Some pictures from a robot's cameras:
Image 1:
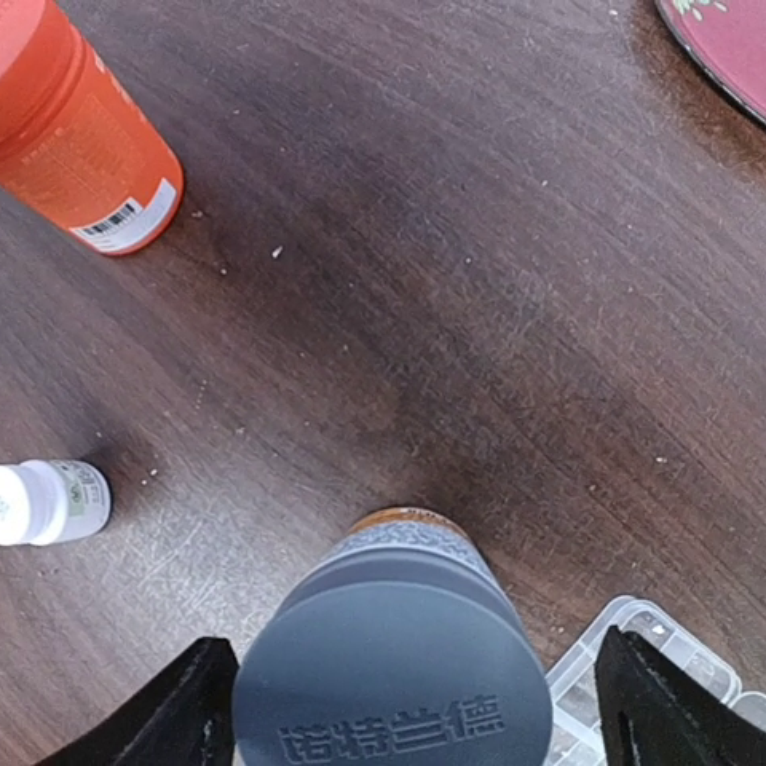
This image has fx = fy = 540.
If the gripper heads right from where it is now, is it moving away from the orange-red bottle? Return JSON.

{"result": true}

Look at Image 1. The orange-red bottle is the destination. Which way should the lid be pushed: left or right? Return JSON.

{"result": "left"}

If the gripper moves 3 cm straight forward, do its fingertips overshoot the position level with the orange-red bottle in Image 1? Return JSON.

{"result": false}

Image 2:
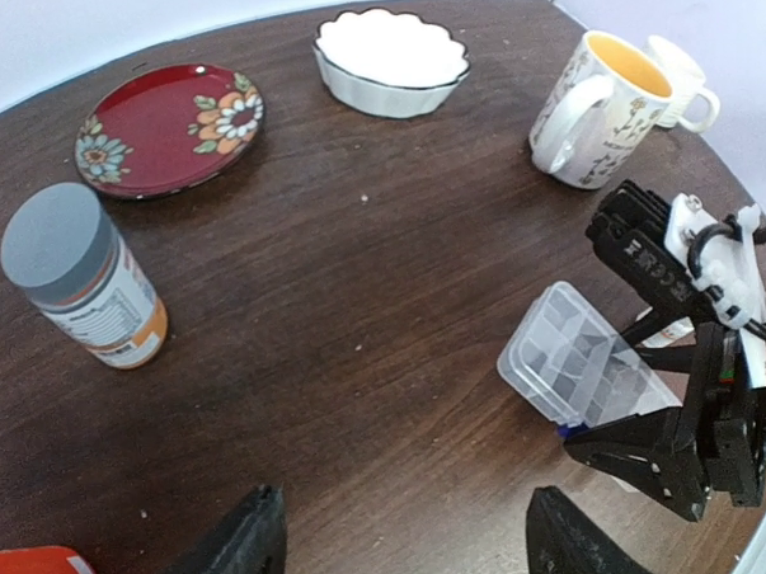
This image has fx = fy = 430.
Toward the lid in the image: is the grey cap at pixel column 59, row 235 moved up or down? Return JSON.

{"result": "down"}

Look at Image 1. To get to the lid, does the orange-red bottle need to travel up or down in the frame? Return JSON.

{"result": "down"}

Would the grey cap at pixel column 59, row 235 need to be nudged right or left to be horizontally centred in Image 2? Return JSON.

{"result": "right"}

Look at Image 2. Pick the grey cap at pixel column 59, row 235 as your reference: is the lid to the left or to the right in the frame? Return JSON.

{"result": "right"}

